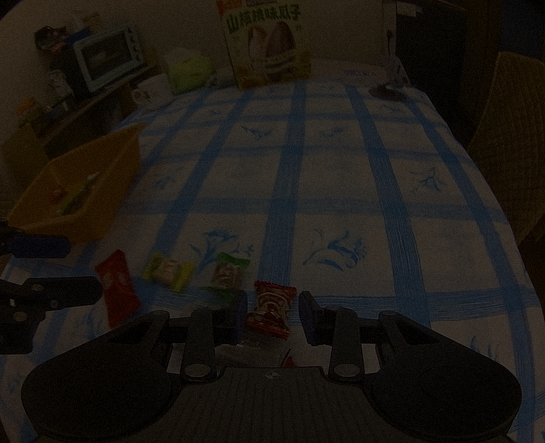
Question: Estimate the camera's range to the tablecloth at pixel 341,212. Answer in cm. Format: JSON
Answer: {"value_cm": 25.4}

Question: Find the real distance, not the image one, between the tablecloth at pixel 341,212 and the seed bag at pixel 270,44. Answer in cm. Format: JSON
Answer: {"value_cm": 47.2}

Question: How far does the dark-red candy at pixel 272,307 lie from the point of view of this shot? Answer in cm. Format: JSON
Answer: {"value_cm": 17.6}

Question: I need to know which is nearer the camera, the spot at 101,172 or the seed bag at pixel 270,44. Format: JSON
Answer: {"value": "spot at 101,172"}

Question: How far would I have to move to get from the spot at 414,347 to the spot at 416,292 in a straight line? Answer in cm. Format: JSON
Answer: {"value_cm": 14.9}

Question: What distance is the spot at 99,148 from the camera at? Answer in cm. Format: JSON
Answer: {"value_cm": 35.3}

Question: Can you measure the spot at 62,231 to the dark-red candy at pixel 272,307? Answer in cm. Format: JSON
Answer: {"value_cm": 28.7}

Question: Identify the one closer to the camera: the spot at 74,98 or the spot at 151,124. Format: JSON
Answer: {"value": "spot at 151,124"}

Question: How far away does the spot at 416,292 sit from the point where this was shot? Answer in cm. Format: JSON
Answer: {"value_cm": 18.6}

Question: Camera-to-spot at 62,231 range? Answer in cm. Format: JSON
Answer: {"value_cm": 24.7}

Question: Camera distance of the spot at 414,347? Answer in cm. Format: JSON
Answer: {"value_cm": 6.1}

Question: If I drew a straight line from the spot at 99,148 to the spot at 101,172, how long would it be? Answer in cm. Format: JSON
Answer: {"value_cm": 4.8}

